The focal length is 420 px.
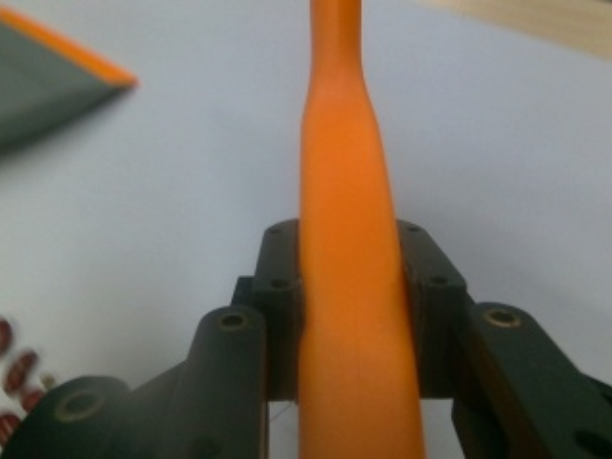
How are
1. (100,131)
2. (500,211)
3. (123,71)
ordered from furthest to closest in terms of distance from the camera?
(123,71) > (100,131) > (500,211)

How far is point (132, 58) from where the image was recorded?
10.98 inches

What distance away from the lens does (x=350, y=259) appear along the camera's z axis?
82 mm

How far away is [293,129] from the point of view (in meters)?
0.226

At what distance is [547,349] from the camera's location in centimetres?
6.1

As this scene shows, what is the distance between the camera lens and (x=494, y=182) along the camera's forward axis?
7.61 inches

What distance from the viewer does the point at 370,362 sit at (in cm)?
7.3

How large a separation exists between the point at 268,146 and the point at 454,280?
0.160 m

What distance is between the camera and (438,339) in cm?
7.6

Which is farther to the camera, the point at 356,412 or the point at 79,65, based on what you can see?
the point at 79,65

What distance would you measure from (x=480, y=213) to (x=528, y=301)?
0.043 meters

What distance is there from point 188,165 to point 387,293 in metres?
0.165

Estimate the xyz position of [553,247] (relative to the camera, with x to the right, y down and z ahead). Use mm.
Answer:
(103, 8, 172)

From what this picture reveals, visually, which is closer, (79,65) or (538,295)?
(538,295)

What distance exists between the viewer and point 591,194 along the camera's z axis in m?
0.185

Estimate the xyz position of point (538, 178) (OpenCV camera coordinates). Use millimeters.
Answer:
(108, -23, 192)

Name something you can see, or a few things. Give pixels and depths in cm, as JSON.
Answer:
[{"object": "handle", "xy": [349, 287], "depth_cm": 8.1}]

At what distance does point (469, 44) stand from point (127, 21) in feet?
0.795
